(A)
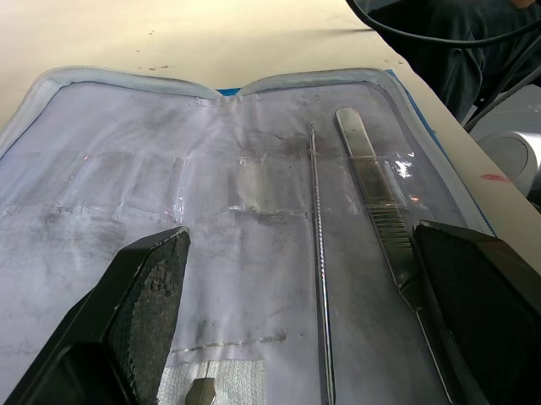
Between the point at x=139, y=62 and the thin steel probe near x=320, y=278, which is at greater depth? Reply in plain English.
It's the point at x=139, y=62.
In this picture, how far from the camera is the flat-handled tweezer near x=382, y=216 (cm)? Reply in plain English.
Depth: 10.8 centimetres.
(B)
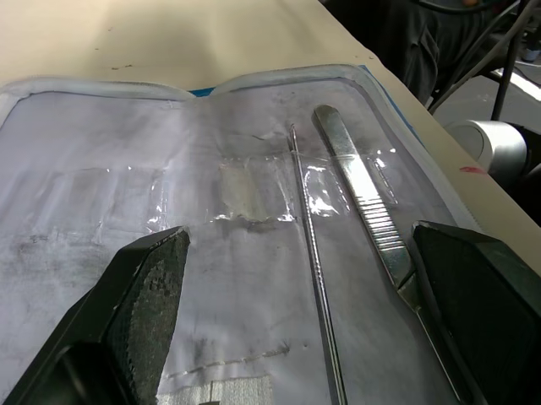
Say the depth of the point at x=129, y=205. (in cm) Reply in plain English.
The point at x=129, y=205 sits about 11.0 centimetres away.
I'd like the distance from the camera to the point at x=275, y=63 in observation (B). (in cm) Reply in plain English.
Estimated at 17.7 centimetres.
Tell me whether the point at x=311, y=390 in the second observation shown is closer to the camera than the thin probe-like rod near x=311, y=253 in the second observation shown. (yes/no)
Yes.
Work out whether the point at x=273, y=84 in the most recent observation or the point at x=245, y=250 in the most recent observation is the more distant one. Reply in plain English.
I think the point at x=273, y=84 in the most recent observation.
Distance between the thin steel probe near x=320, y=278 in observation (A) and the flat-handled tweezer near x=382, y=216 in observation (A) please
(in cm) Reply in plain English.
That's roughly 3.1 centimetres.
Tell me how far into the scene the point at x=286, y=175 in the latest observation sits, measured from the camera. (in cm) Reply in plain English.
Looks like 11.9 centimetres.
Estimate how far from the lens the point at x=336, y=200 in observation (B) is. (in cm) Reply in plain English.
I'd estimate 11.2 centimetres.
